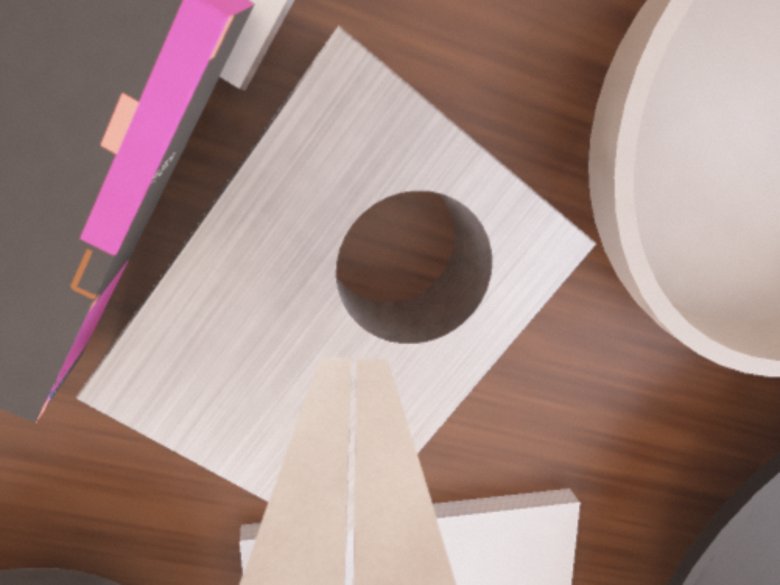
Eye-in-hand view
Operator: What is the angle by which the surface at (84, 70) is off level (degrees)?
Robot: 15°.
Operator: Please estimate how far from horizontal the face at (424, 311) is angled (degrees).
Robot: 90°.
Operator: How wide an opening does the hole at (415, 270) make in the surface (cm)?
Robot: 3.6 centimeters.
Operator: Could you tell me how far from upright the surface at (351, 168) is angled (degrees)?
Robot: 90°.
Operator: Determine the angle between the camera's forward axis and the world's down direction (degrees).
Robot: 22°.
